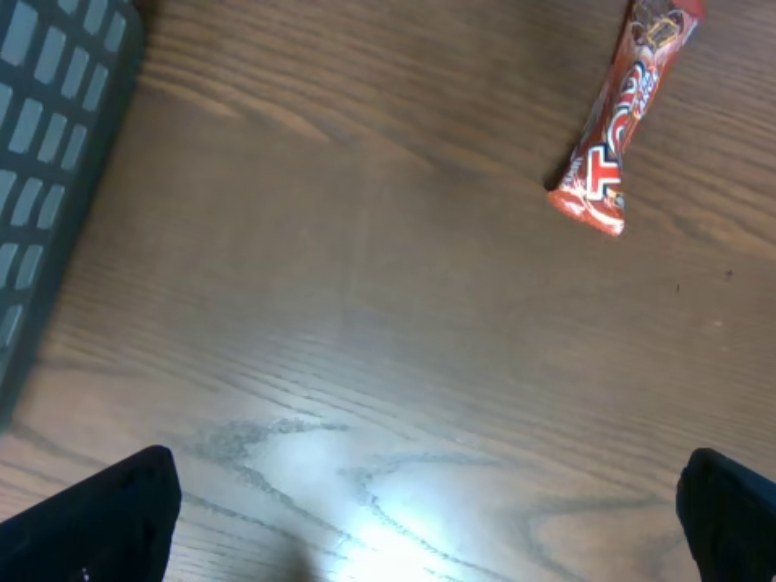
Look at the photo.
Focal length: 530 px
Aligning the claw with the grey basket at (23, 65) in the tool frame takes 7 inches to the left and 2 inches up.
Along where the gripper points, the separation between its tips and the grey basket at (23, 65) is 7 inches.
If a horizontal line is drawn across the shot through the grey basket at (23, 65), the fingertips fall below it.
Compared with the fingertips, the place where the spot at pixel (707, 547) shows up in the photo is lower.
